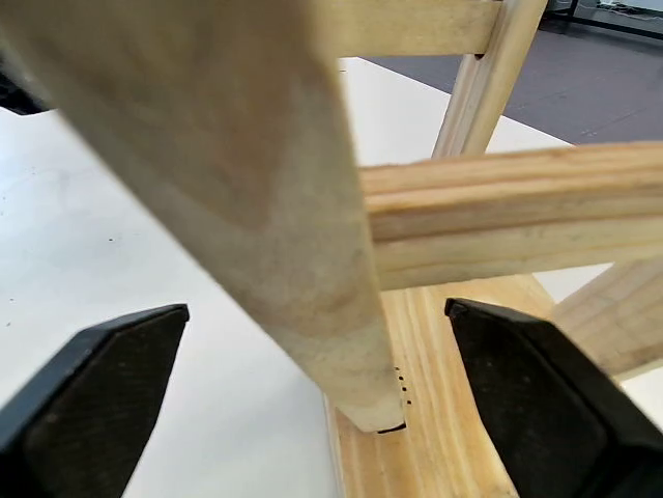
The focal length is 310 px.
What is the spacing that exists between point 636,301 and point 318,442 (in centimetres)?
13.7

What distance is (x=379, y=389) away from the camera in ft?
0.325

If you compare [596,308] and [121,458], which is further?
[596,308]

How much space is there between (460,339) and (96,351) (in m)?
0.089

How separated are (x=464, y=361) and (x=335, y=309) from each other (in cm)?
5.1

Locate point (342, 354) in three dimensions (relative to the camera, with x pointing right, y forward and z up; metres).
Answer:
(0.004, 0.075, -0.018)

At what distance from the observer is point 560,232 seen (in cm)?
5.4

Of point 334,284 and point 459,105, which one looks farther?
point 459,105

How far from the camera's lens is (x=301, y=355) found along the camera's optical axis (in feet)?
0.241

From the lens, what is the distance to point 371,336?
7.2 centimetres

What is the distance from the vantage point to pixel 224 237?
48 mm

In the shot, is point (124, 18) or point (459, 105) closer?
point (124, 18)

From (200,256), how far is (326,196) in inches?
0.94

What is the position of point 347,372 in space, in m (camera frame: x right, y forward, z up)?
(0.006, 0.085, -0.026)

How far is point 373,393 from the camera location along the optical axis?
102 mm

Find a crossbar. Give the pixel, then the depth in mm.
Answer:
[518, 208], 48 mm

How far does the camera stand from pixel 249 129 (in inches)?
1.42

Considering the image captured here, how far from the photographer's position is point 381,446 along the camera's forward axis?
0.485 feet
